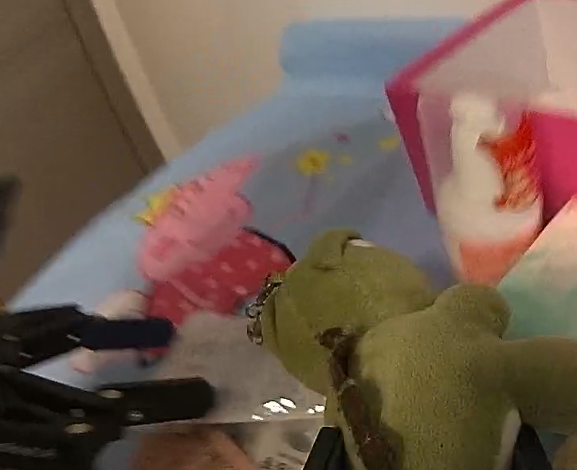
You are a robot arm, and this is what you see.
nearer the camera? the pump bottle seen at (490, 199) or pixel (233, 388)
pump bottle seen at (490, 199)

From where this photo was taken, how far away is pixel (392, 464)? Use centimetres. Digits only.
9.2

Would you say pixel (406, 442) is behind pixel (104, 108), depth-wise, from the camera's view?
No

